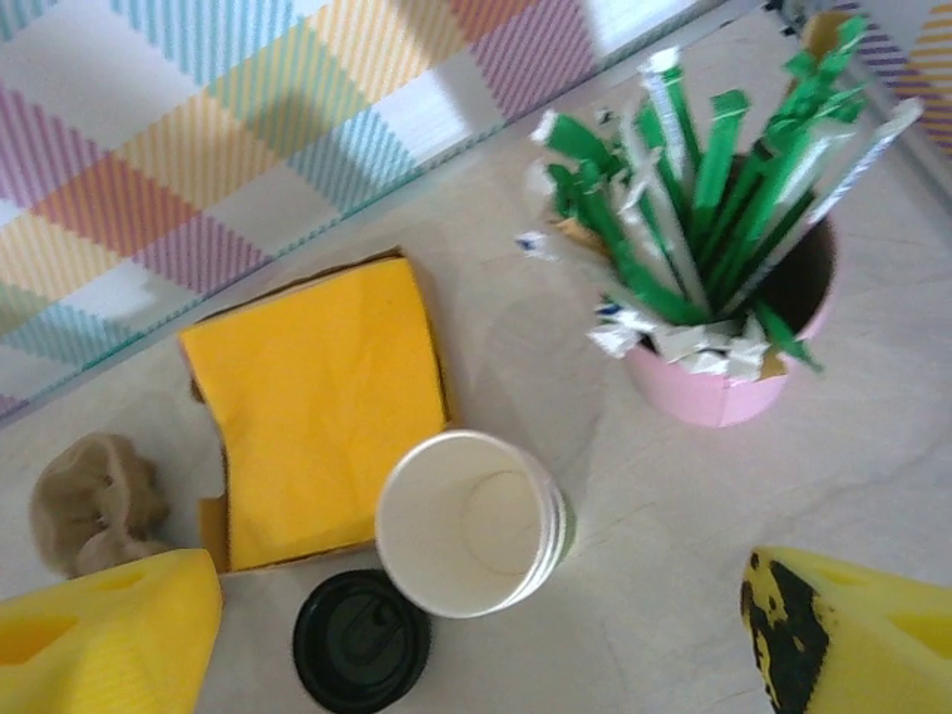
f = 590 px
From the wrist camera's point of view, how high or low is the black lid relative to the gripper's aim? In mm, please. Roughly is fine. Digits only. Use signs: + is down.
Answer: 278
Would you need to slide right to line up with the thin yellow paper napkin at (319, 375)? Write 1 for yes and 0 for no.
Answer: 0
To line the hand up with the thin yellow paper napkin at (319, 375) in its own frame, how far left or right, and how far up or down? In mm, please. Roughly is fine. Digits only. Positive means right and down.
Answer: (-121, 142)
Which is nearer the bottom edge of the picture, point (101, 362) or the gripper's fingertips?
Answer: the gripper's fingertips
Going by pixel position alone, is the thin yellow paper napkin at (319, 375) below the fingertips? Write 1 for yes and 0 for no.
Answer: 0
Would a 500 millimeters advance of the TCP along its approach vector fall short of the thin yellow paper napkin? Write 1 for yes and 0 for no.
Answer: 0
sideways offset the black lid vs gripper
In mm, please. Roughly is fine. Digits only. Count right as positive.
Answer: -77
